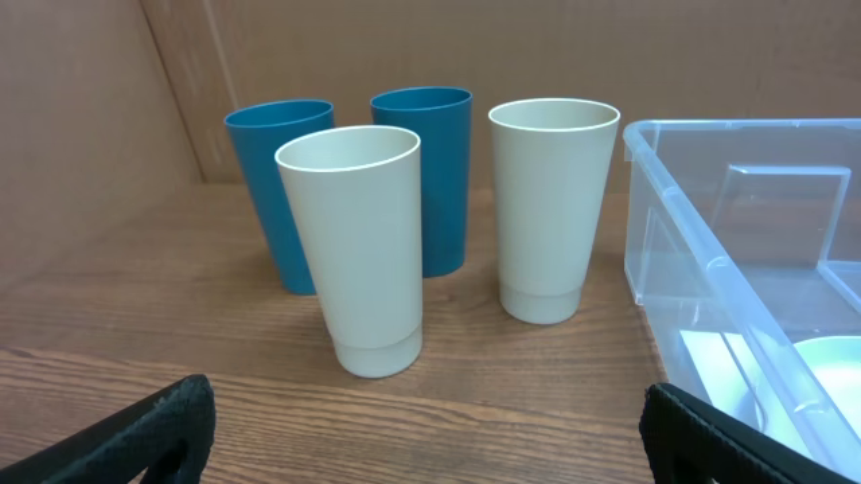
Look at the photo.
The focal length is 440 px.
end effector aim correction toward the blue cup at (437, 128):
right by 0.005 m, up by 0.000 m
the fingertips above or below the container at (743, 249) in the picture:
below
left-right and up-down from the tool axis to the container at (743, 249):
right by 0.291 m, down by 0.111 m
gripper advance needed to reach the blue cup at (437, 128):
0.289 m
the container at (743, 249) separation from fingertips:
0.426 m
